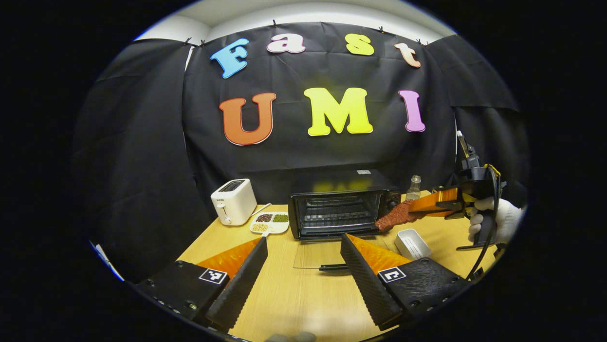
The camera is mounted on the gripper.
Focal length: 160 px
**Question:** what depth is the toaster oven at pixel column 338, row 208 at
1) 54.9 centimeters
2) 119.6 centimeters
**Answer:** 1) 54.9 centimeters

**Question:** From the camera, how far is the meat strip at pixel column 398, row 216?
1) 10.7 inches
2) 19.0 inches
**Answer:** 1) 10.7 inches

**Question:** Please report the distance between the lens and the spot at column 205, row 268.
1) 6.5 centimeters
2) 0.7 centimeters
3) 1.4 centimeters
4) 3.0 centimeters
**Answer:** 1) 6.5 centimeters

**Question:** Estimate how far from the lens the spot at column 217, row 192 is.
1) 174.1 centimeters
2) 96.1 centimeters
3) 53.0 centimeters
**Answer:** 3) 53.0 centimeters

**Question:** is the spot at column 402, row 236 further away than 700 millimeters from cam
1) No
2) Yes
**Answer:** 1) No

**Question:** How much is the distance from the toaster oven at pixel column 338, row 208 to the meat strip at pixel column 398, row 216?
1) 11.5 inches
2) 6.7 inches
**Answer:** 1) 11.5 inches

